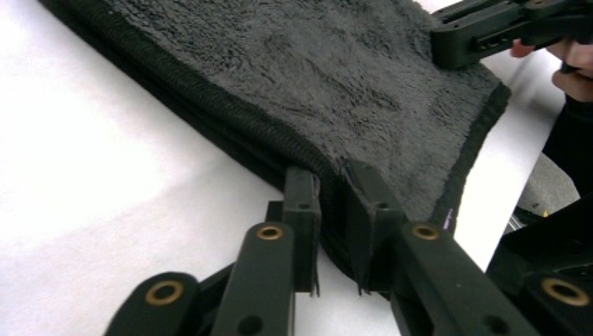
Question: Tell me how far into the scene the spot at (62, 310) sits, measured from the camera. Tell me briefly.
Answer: Approximately 0.089 metres.

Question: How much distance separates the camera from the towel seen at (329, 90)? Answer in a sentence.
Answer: The towel seen at (329, 90) sits about 0.137 metres away.

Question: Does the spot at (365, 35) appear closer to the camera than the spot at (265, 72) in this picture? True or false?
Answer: false

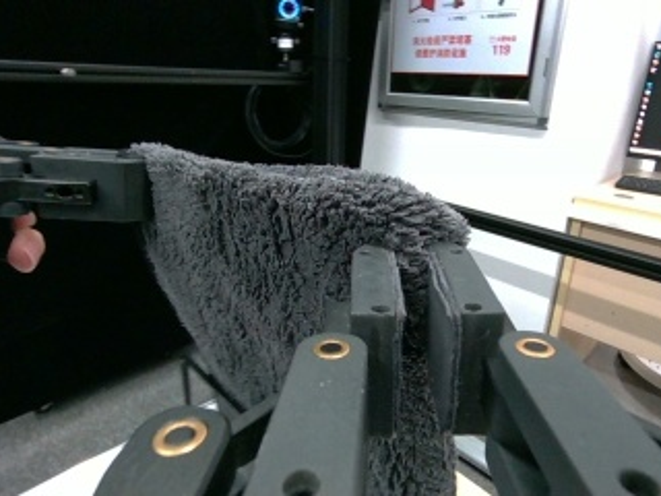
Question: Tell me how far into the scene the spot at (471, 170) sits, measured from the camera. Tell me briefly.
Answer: Approximately 1.443 metres.

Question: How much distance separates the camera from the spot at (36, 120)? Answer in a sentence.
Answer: The spot at (36, 120) sits about 1.126 metres away.

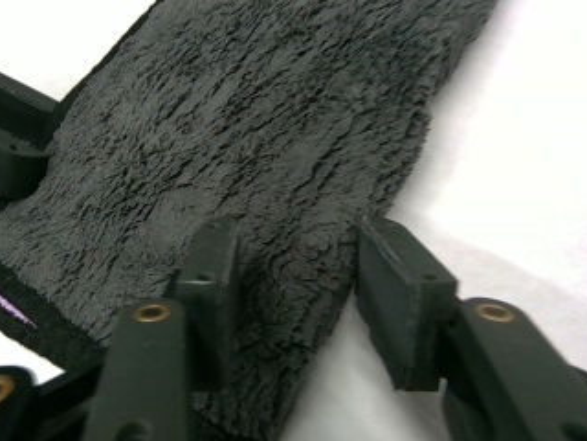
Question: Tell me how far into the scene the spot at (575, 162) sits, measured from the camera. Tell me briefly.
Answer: Approximately 0.123 metres.

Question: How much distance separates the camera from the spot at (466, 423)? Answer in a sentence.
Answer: The spot at (466, 423) sits about 0.063 metres away.

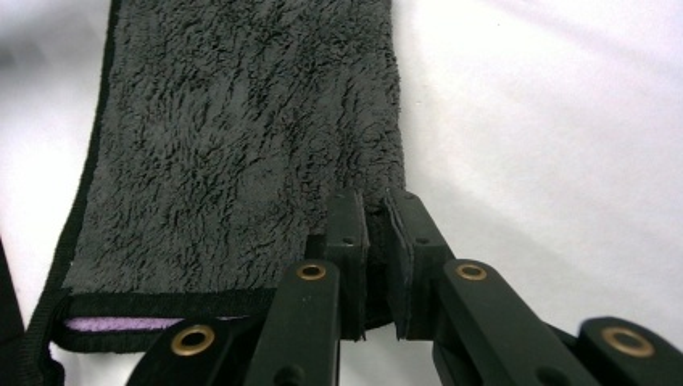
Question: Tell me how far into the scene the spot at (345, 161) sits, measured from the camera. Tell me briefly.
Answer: Approximately 0.137 metres.

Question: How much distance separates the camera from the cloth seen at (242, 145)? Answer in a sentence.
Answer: The cloth seen at (242, 145) sits about 0.154 metres away.

